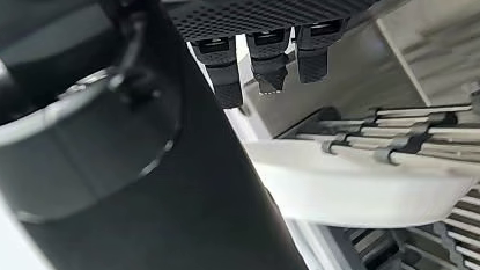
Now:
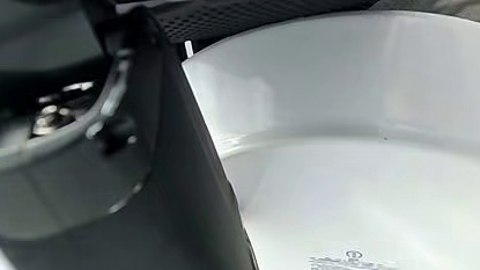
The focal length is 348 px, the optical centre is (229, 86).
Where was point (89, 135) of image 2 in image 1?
moved
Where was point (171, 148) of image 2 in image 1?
on the gripper
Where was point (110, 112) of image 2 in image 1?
moved
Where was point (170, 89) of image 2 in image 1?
on the gripper
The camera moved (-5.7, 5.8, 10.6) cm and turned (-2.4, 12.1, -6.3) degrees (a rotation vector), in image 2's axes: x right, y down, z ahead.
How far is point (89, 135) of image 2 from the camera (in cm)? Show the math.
Same point in image 1: it moved, so can't triangulate
Estimated depth ≈ 5.0 cm
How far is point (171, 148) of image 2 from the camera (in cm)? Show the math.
Same point in image 1: it moves with the camera, so can't triangulate
Estimated depth ≈ 6.0 cm
